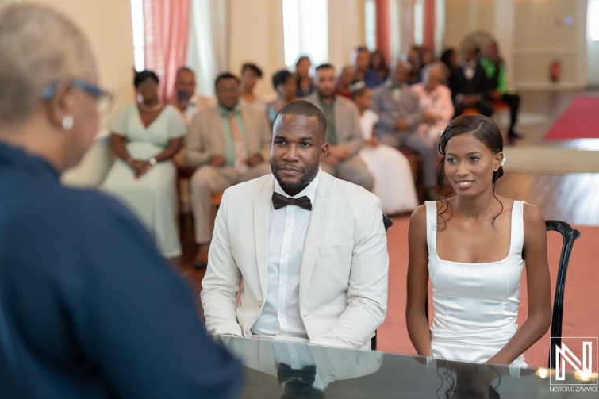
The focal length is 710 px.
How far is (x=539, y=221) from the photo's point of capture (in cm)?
252

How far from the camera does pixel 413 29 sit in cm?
1647

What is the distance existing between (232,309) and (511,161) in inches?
303

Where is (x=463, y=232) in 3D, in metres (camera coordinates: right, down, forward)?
(0.60, 0.12, 2.60)

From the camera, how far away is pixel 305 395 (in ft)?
5.98

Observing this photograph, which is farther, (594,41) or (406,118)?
(594,41)

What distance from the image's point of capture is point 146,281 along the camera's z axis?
88 cm

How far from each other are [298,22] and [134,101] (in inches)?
167

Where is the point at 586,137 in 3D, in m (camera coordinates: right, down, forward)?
(4.61, -0.99, 11.45)

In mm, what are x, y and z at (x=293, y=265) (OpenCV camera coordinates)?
(-20, 236, 2552)

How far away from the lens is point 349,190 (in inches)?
104

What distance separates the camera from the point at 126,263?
87cm

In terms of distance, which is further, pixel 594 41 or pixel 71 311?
pixel 594 41

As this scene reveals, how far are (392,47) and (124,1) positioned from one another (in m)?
8.88

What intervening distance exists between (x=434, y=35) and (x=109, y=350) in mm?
18100

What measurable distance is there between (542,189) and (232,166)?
3.69 m

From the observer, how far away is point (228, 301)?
260 cm

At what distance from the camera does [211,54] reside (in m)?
7.72

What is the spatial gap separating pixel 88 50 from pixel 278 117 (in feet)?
5.80

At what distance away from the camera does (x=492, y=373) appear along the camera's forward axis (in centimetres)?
189

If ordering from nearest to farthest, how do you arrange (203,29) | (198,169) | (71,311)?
(71,311) → (198,169) → (203,29)

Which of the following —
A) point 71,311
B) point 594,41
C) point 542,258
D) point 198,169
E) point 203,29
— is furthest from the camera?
point 594,41

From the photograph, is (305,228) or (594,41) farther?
(594,41)
